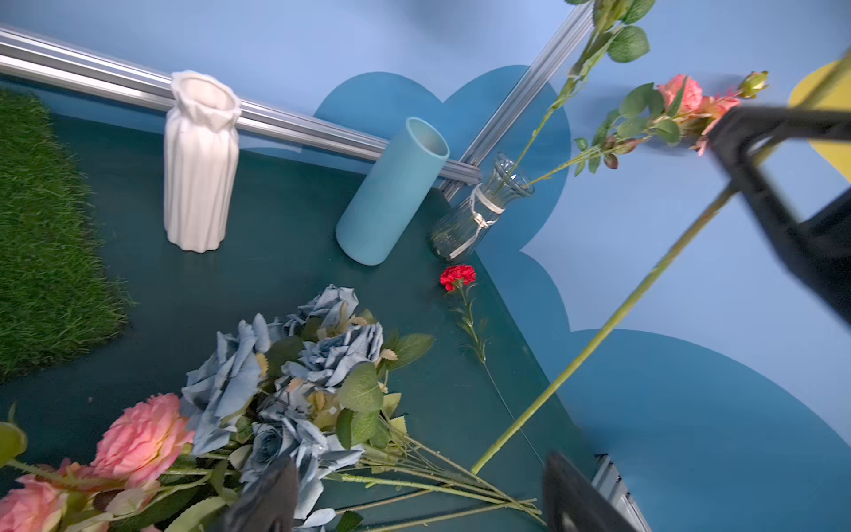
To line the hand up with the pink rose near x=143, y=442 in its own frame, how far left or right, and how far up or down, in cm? left 19.6 cm / down 9.8 cm
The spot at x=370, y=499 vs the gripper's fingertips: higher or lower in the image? lower
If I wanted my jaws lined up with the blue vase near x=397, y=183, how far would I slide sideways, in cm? left 3.0 cm
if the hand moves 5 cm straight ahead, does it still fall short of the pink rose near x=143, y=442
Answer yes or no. yes
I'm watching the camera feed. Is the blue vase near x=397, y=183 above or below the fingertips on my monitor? above
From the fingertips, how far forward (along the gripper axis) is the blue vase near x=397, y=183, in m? 0.348 m
